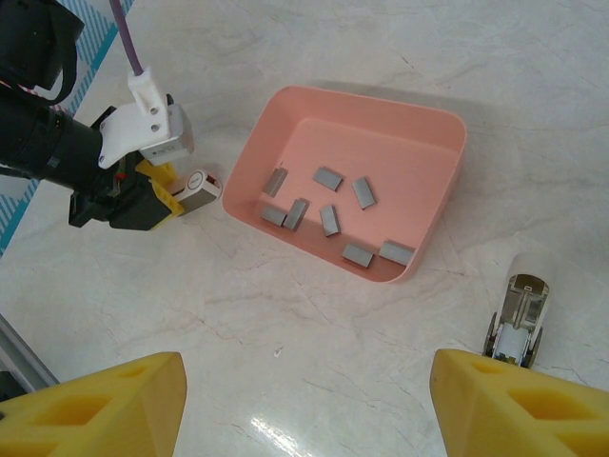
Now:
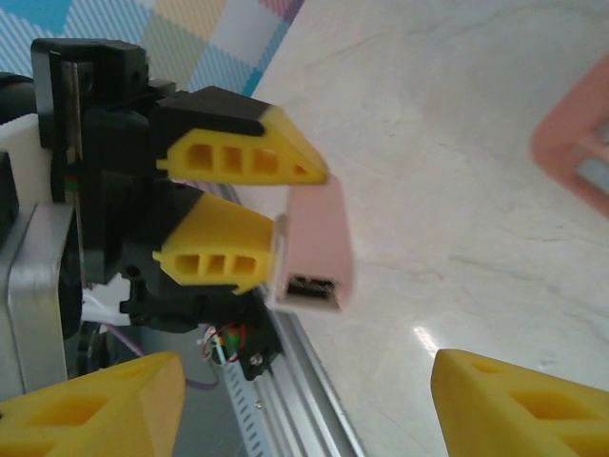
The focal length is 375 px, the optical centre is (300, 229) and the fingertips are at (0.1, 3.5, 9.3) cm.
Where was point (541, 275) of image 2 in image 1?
[261, 291]
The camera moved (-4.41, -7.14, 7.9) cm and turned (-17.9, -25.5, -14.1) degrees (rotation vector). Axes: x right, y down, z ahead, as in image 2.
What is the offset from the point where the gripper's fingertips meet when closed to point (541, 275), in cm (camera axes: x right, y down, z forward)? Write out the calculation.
Match in image 1: (261, 291)
Lens distortion: small
Without the rotation = (261, 291) rotated by (17.9, 25.5, 14.1) degrees = (433, 182)
Disparity in x = 433 - 541 = -108 px
Pixels from centre = 433 - 300 = 133 px
Depth = (focal length · move right - pixels from centre · move ahead) / disparity = (375 · (-4.41) - 133 · 7.9) / (-108) = (-1653.75 - 1050.7) / (-108) = -2704.45 / (-108) = 25.0 cm
Right of the camera ≈ 16.3 cm
Down from the camera ≈ 3.1 cm
From the fingertips = (right, down, depth) - fingertips = (16.3, 3.1, 25.0) - (0.1, 3.5, 9.3) = (16.2, -0.4, 15.7) cm
Between the fingers? no
